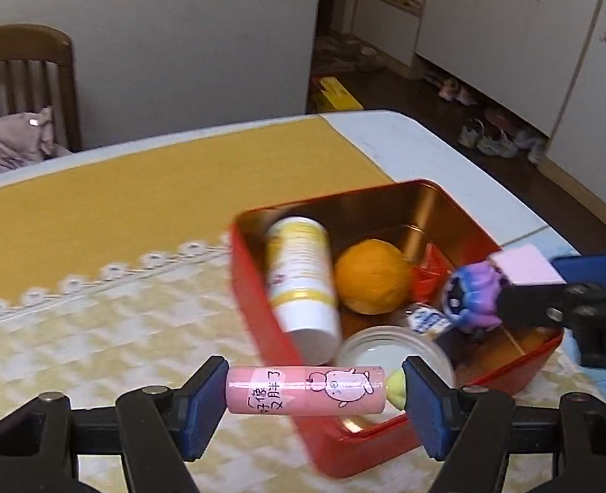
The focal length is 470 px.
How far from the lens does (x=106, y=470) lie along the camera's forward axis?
248 mm

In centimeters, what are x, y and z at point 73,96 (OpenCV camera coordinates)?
(-46.4, -30.3, 84.3)

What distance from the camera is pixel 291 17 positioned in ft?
3.976

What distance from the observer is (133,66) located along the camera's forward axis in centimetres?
107.9

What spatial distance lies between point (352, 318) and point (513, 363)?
12.7cm

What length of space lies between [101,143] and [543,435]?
1.268 metres

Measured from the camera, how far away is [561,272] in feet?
0.680

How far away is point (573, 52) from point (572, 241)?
32.31 inches

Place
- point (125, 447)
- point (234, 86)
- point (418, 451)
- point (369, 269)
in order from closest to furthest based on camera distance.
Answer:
point (125, 447) → point (418, 451) → point (369, 269) → point (234, 86)

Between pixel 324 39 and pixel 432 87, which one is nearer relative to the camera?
pixel 432 87

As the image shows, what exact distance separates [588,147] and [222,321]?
1.990m

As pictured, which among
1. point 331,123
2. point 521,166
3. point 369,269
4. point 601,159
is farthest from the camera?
point 521,166

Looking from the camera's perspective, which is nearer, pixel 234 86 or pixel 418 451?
pixel 418 451

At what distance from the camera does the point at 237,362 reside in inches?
12.54

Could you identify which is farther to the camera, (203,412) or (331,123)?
(331,123)

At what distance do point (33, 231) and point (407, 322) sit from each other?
0.336 m

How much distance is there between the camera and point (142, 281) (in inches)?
14.22

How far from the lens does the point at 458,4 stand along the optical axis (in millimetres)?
2127

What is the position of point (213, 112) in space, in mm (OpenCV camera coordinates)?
(-254, -379, 1290)

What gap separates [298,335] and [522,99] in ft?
7.084

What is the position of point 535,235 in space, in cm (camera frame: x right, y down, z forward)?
(24.9, -1.3, 46.5)

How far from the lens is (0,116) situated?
2.964 feet

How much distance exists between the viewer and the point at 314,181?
0.482 m
